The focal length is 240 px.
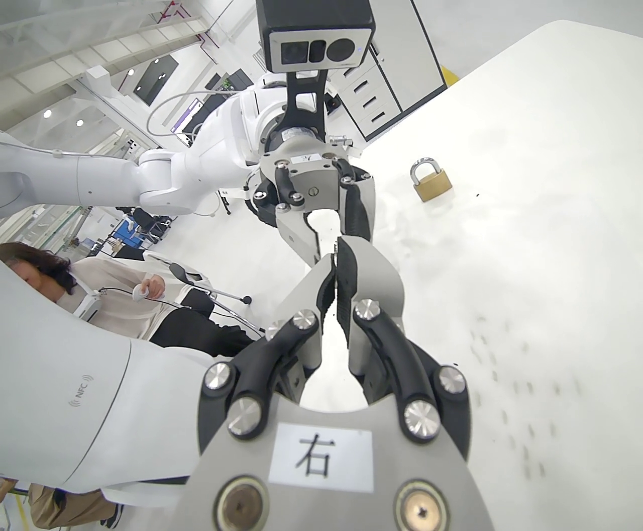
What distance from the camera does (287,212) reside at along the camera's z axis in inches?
6.91

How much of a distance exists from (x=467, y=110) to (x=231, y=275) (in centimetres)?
280.2

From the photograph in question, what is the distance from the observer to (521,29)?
1723 mm

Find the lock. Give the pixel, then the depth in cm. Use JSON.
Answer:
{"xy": [432, 184], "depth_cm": 33.5}

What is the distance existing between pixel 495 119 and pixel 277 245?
7.443 ft

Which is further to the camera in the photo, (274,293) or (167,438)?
(274,293)

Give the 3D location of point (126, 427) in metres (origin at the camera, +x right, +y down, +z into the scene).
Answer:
(-0.269, 0.237, 0.288)

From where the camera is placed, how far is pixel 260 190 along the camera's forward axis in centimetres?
19.2

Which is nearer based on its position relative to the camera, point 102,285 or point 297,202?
point 297,202

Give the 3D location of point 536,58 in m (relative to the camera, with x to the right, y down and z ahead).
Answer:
(0.340, -0.312, 0.361)

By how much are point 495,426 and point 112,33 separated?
7259 mm

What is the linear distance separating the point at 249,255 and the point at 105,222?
4495mm

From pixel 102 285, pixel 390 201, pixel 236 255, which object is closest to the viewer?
pixel 390 201

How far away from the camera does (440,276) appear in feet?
0.91

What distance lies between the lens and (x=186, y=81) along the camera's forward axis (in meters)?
5.37

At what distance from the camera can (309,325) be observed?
3.27 inches

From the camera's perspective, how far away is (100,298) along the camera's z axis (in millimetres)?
912

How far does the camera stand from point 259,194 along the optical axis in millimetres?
190

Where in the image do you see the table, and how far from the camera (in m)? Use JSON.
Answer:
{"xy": [527, 176], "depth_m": 0.271}
